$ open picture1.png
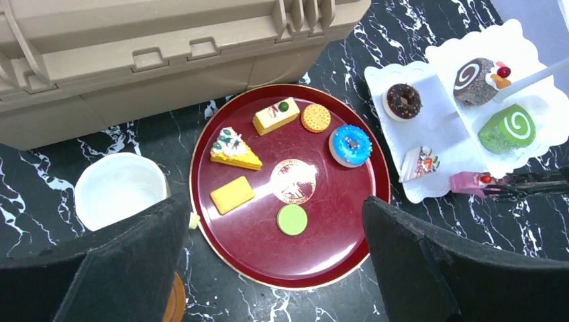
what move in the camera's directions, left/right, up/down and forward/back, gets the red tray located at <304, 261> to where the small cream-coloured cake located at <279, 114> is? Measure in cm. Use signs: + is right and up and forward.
(-3.7, 21.2, 0.9)

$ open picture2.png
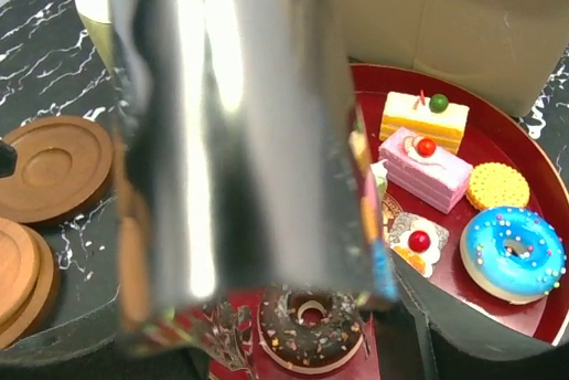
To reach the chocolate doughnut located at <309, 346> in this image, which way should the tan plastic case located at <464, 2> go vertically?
down

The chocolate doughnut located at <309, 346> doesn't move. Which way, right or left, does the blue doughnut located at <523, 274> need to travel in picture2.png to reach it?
left

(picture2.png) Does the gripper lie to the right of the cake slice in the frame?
no

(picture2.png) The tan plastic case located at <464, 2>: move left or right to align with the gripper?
left

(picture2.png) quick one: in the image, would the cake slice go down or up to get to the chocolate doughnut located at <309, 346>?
down

